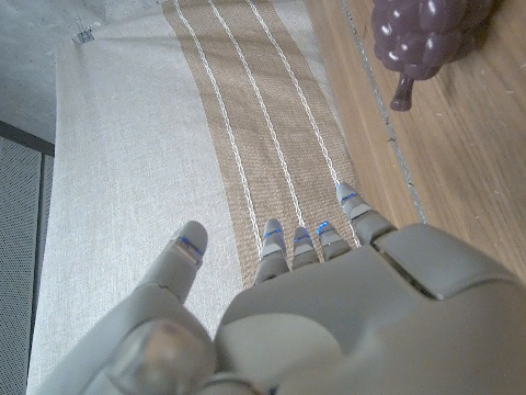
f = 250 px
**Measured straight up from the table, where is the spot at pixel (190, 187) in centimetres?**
Its height is 40.4 cm.

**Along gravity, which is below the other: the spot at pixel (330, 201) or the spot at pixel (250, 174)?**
It's the spot at pixel (330, 201).

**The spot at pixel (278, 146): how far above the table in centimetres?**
Its height is 16.7 cm.

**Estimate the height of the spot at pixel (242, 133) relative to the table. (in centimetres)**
Its height is 25.0 cm.

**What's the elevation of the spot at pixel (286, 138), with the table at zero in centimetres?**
Its height is 14.2 cm.

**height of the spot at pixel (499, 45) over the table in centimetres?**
Its height is 0.0 cm.

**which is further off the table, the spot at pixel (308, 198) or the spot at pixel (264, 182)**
The spot at pixel (264, 182) is higher.

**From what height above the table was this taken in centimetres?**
It's 12.0 cm up.

